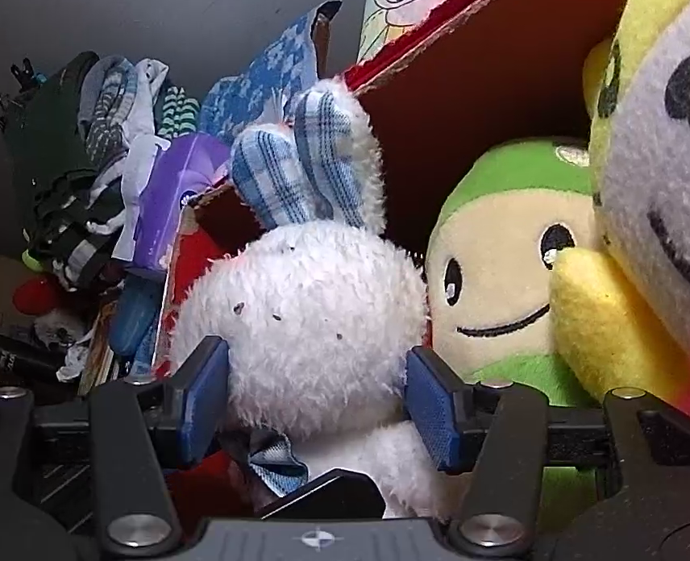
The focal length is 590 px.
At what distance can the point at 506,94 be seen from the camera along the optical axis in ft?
0.64

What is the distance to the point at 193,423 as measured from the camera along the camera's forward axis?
0.330ft

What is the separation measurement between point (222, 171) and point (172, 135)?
0.16 metres

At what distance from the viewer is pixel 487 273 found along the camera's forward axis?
6.61 inches

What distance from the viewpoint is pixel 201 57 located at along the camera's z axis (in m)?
0.82

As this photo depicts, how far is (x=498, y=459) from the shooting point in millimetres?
76

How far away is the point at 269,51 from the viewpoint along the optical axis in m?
0.67

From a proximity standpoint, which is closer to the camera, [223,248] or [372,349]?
[372,349]

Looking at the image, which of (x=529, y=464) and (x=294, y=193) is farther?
(x=294, y=193)

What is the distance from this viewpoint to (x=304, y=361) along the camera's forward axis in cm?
14.8

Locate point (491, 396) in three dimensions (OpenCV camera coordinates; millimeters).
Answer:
(25, 20, 99)

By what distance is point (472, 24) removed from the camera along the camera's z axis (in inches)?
6.71

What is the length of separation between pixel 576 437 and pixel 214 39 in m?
0.81

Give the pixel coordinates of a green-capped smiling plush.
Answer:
[504,266]

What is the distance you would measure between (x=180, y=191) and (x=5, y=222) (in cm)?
119.1

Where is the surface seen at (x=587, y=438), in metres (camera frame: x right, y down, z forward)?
(0.038, 0.025, 0.087)

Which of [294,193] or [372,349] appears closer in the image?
[372,349]

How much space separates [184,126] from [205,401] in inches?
27.26

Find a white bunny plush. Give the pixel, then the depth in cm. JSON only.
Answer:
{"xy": [309, 305], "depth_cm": 15.1}
